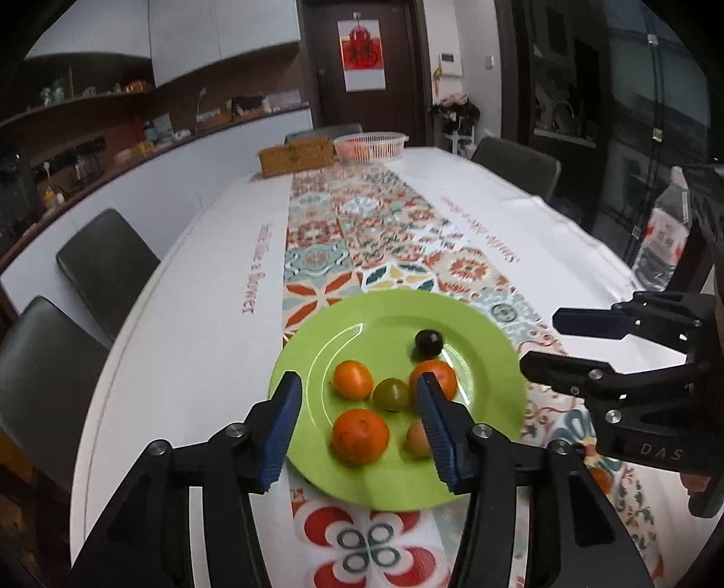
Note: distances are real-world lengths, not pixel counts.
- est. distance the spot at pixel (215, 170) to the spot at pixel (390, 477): 196 cm
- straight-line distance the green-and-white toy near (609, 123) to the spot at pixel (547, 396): Green-and-white toy not found
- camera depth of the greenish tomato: 20 cm
